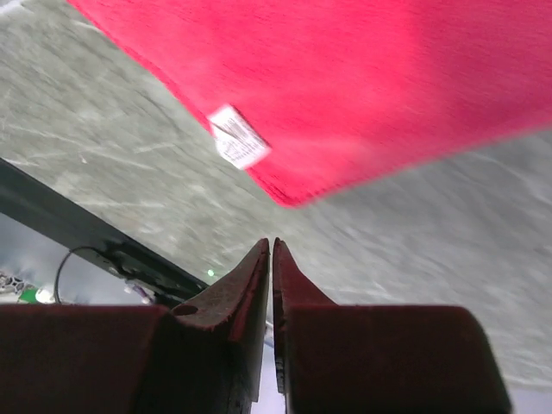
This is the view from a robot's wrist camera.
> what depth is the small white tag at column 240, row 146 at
It's roughly 15.4 cm from the lens.
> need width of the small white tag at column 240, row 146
About 3.0 cm, judging by the image.
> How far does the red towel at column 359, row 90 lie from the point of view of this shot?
About 11.5 cm.
